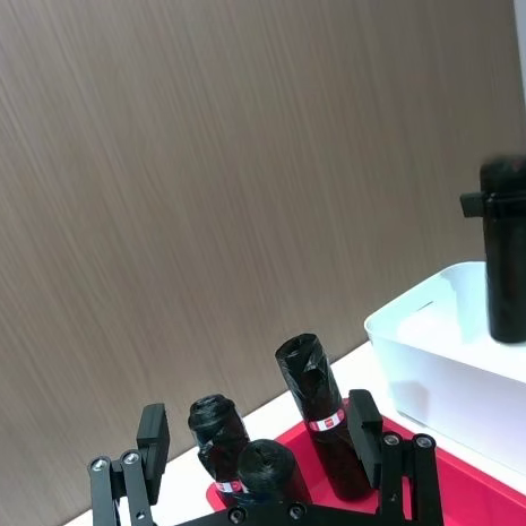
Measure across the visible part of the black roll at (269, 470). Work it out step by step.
True size ≈ 4.0 cm
Opposite edges: (238, 472), (300, 470)
Size in pixels = √((300 − 238)² + (472 − 470)²) = 62 px
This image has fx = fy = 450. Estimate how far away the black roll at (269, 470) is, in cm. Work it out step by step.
Depth = focal length × true size ÷ size in pixels = 450 × 4.0 ÷ 62 = 29.0 cm
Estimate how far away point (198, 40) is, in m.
0.52
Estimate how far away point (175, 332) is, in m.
0.56
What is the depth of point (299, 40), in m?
0.58
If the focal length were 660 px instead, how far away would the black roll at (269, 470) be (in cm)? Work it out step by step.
Depth = focal length × true size ÷ size in pixels = 660 × 4.0 ÷ 62 = 42.6 cm
